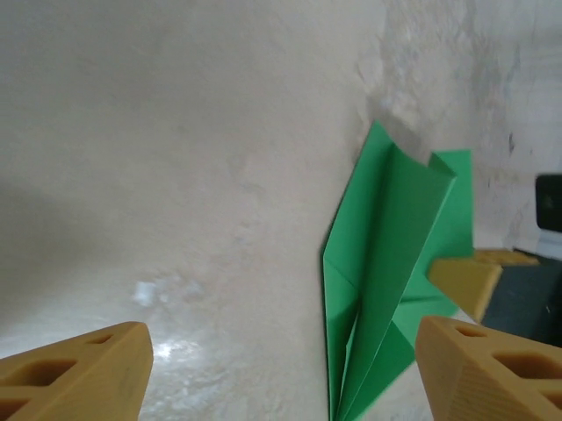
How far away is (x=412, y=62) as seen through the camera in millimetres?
222

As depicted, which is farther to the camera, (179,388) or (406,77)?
(406,77)

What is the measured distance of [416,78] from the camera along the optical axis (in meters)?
0.23

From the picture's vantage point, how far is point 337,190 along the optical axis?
0.19m

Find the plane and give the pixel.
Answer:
(387, 281)

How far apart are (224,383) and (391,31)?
0.696 feet

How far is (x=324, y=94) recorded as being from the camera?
0.17 metres

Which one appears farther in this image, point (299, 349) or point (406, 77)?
point (406, 77)

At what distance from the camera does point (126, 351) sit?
0.08 metres

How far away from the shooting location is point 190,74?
4.84 inches

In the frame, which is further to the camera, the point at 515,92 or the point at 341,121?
the point at 515,92

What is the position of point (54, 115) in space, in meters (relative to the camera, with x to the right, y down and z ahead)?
(-0.064, -0.027, 0.098)

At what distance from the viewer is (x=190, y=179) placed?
13.0 centimetres

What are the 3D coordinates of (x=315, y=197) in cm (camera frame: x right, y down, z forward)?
(2.0, -0.6, 18.1)

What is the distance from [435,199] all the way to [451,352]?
0.11m

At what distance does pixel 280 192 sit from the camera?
0.536ft

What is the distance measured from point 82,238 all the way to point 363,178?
14.9 cm

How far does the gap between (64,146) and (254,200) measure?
0.249ft
